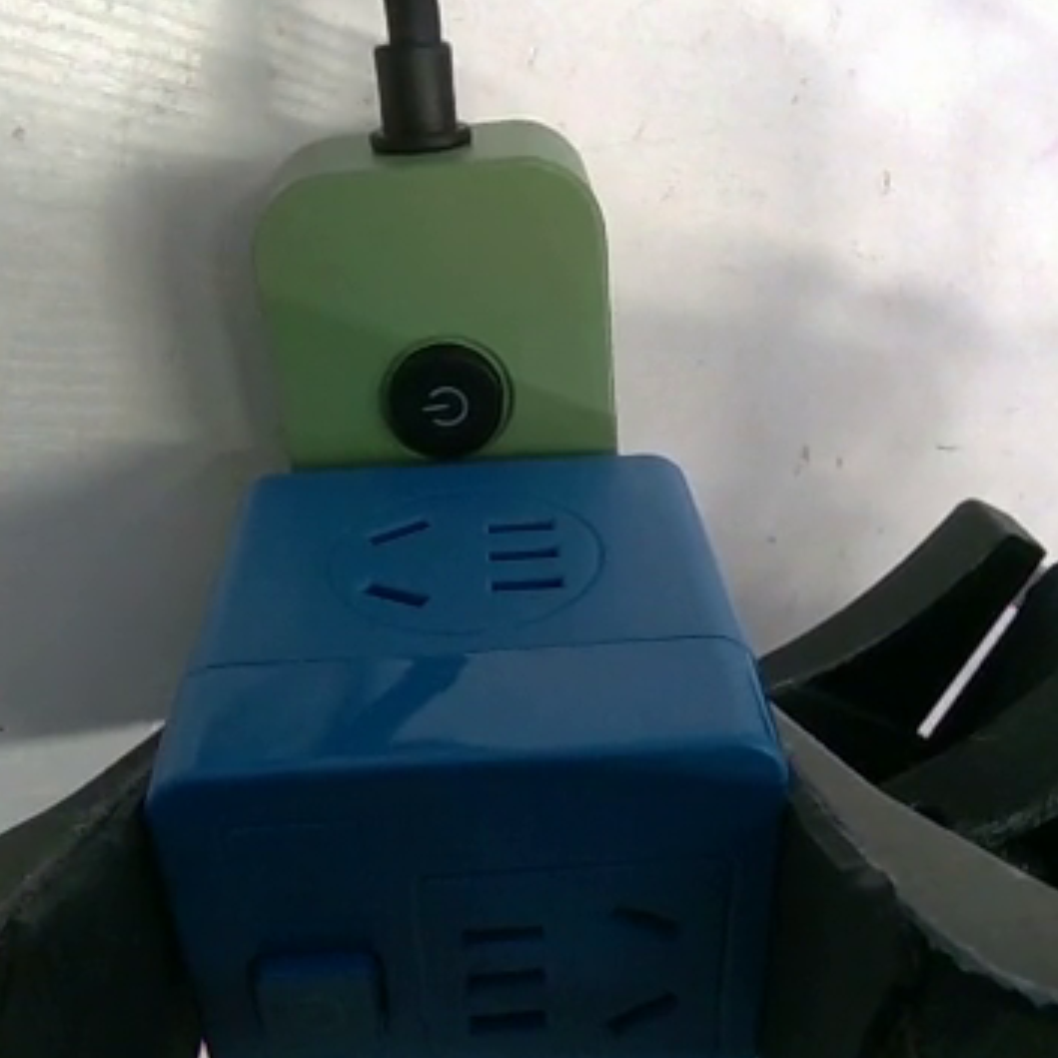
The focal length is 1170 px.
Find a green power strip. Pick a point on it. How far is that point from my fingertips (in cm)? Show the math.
Where the fingertips would meet: at (491, 718), depth ≈ 14.8 cm
Green power strip: at (433, 289), depth ≈ 15.0 cm
Forward = object depth - fingertip depth = 15.0 - 14.8 = 0.2 cm
Right of the fingertips ≈ -0.8 cm
Down from the fingertips ≈ -5.5 cm
Straight-line distance = √(forward² + right² + down²) = √(0.2² + (-0.8)² + (-5.5)²) = 5.6 cm
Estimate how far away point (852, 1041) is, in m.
0.093
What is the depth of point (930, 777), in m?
0.180
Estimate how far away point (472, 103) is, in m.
0.189
